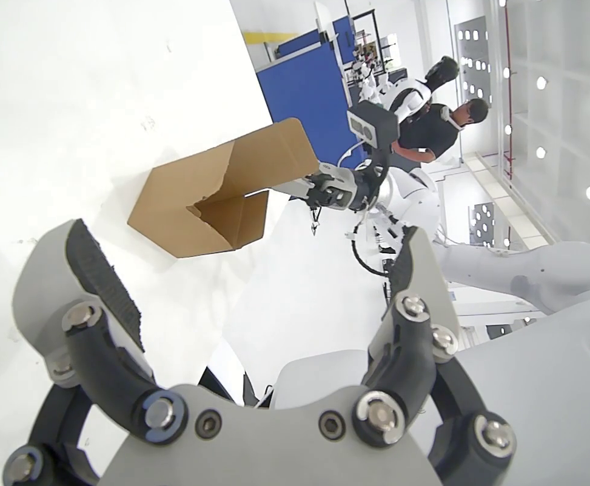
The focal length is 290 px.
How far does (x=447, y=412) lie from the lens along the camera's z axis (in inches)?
3.20

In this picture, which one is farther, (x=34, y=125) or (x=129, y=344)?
(x=34, y=125)

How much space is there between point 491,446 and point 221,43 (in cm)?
63.0

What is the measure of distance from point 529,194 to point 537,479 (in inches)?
280.28

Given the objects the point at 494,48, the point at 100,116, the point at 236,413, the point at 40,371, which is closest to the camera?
the point at 236,413

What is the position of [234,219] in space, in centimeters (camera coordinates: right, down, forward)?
(-7.5, -3.0, 35.5)

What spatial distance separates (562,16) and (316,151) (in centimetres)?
584.6

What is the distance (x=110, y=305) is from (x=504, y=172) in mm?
7838

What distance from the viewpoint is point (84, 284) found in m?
0.075

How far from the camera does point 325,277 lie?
3.576m

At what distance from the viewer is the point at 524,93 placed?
5.630 meters

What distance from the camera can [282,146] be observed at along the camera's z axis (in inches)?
11.89

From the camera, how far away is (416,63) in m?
5.941

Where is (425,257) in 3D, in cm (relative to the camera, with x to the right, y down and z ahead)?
(4.7, 0.5, 10.8)

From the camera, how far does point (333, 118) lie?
1193 mm

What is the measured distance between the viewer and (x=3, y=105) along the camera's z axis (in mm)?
183

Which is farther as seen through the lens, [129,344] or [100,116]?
[100,116]

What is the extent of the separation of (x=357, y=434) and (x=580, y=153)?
21.737 feet

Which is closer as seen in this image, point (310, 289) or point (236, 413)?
point (236, 413)

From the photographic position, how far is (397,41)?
5.815m

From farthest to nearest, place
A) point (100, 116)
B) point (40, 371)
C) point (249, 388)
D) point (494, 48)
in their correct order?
point (494, 48) → point (249, 388) → point (100, 116) → point (40, 371)

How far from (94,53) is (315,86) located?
101.2 cm

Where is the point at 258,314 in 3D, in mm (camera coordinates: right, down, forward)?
(-258, 493, 2041)
